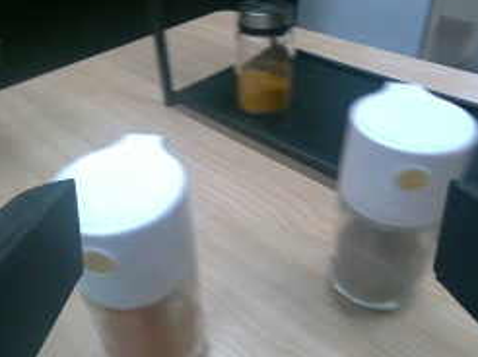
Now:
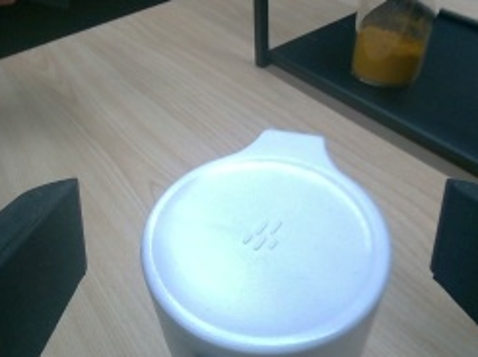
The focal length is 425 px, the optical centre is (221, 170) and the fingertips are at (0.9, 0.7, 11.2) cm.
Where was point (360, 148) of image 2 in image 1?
[243, 162]
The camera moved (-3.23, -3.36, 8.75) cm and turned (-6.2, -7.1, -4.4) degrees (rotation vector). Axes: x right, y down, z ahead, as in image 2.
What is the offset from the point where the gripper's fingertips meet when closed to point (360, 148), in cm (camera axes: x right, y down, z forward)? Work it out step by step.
In image 1: (243, 162)
Lens distortion: small
With the camera's turn undone = (243, 162) rotated by (6.2, 7.1, 4.4) degrees = (299, 119)
Parallax in x = 299 - 360 = -61 px
Pixels from centre = 299 - 221 = 78 px
Depth = (focal length * move right - pixels from centre * move ahead) / parallax = (425 * (-3.23) - 78 * 8.75) / (-61) = (-1372.75 - 682.5) / (-61) = -2055.25 / (-61) = 33.7 cm
Right of the camera = (x - centre x) * depth / focal length = (360 - 221) * 33.7 / 425 = 11.0 cm
Down from the camera = (y - centre y) * depth / focal length = (148 - 170) * 33.7 / 425 = -1.7 cm
From the fingertips = (right, down, depth) - fingertips = (11.0, -1.7, 33.7) - (0.9, 0.7, 11.2) = (10.1, -2.4, 22.5) cm
Is that point where the fingertips would close? no
